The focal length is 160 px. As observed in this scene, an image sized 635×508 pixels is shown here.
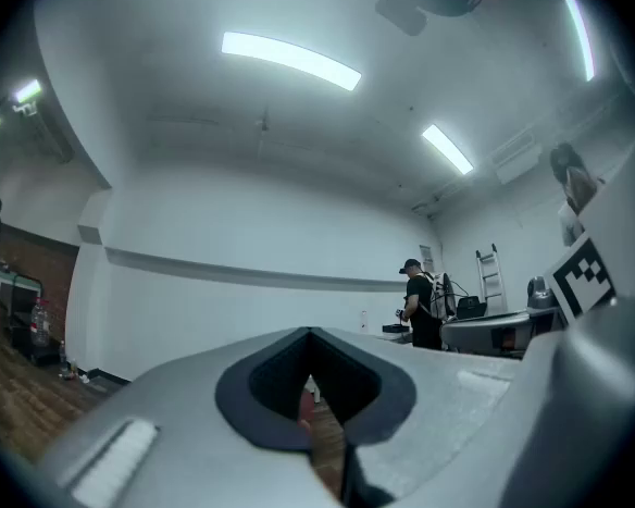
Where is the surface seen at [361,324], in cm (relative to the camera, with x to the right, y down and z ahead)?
(58.0, 92.7, 204.4)

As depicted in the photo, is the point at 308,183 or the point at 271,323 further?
the point at 308,183

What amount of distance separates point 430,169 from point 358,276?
7.321 ft

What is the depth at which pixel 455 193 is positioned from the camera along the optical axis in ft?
8.647

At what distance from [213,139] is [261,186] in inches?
37.55

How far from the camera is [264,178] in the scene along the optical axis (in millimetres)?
1962

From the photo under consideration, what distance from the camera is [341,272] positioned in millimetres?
2012

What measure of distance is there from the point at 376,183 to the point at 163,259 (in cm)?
307.6

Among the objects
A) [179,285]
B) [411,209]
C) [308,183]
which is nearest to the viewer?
[179,285]

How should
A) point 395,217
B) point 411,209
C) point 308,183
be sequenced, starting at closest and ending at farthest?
point 308,183, point 395,217, point 411,209

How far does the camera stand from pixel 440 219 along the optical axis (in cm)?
320.1

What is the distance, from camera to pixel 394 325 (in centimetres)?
189.2

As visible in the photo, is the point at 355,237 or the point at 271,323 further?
the point at 355,237

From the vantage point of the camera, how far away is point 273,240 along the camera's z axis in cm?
177.3

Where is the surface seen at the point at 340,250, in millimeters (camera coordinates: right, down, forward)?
(301, -41, 2100)

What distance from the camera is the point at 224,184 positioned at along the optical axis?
1711mm

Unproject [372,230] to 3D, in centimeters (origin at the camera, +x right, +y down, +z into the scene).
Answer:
(84.7, -36.3, 245.3)

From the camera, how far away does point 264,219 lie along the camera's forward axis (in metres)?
1.804

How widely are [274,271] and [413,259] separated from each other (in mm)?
1565

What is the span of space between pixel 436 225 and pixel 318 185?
2925 mm

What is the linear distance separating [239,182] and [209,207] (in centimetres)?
50.5

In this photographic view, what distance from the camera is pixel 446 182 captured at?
2.532 metres

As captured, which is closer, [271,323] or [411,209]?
[271,323]
